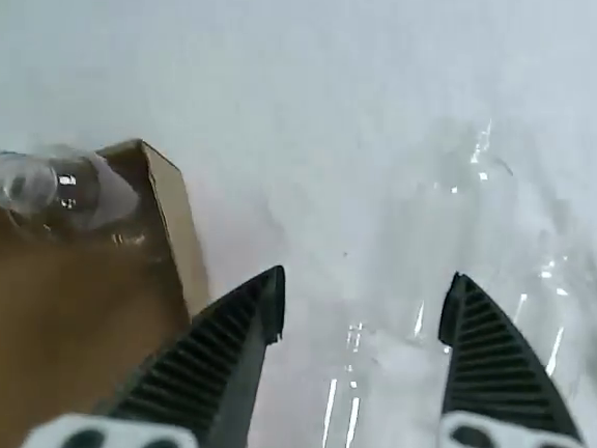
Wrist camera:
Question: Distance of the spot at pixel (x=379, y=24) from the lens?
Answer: about 11.0 inches

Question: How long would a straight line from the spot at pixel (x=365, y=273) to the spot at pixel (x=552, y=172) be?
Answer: about 4.5 inches

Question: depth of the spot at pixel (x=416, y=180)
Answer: about 10.0 inches

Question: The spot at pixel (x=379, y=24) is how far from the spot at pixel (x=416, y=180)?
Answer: about 3.9 inches

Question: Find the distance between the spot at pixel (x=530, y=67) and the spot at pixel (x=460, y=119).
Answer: about 2.0 inches

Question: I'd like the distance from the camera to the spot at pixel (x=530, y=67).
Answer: about 10.3 inches

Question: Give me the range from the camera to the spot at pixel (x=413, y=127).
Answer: about 10.3 inches

